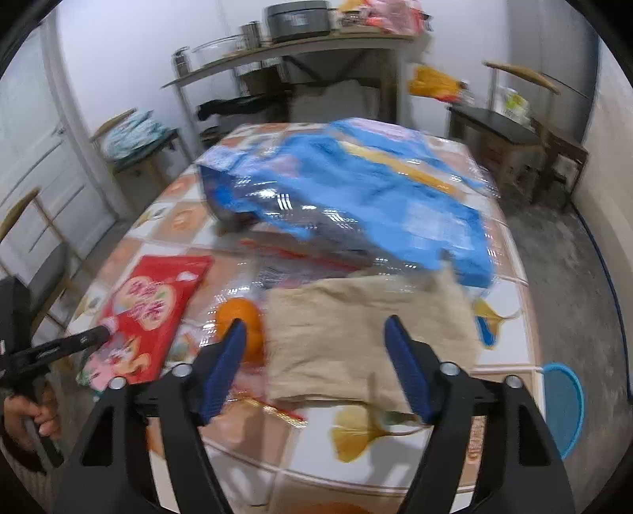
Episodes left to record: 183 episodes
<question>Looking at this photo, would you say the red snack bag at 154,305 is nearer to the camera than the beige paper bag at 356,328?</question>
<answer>no</answer>
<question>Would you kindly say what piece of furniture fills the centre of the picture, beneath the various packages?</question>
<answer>It is a table with a tile-like patterned top.</answer>
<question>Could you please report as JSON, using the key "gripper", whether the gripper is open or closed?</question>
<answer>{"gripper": "open"}</answer>
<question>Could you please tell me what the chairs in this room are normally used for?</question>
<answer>They are normally used for sitting on.</answer>
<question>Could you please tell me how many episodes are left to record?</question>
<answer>183 episodes</answer>
